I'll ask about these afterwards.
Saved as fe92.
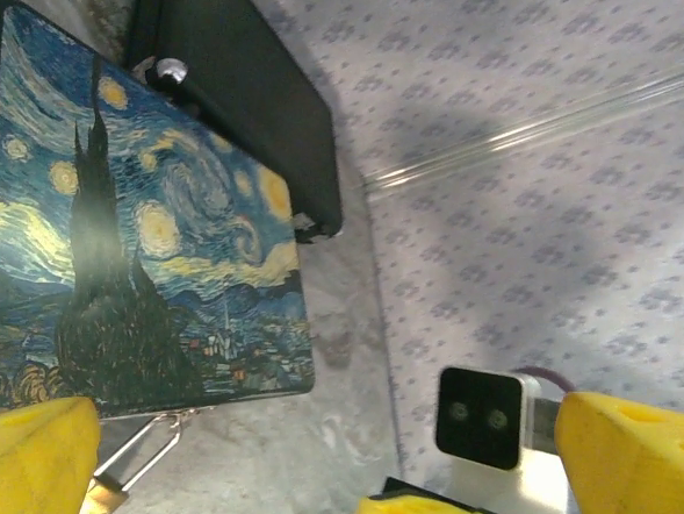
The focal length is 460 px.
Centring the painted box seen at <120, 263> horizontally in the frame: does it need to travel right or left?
right
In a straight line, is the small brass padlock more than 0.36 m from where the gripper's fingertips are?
no
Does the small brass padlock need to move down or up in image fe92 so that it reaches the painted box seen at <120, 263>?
up
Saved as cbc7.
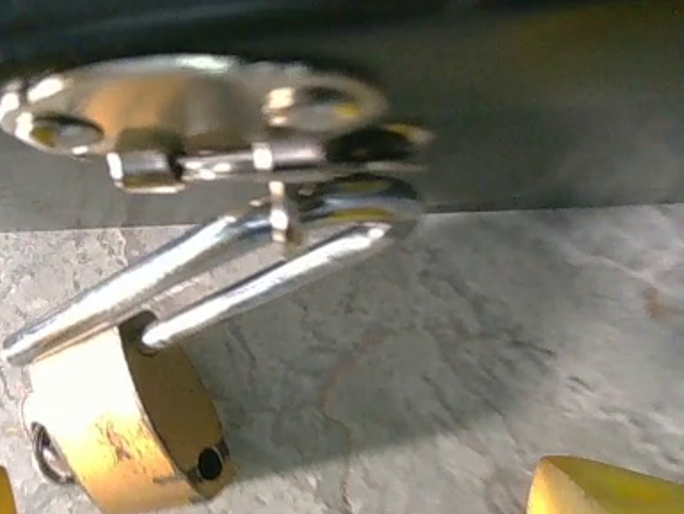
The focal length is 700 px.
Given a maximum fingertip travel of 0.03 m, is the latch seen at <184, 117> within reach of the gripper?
no
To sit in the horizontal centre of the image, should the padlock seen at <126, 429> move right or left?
right
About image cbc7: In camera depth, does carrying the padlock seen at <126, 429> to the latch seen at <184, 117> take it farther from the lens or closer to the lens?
closer
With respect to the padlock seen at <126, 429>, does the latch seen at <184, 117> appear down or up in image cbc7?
up
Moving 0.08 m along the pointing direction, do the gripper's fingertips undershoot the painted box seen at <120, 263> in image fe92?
yes
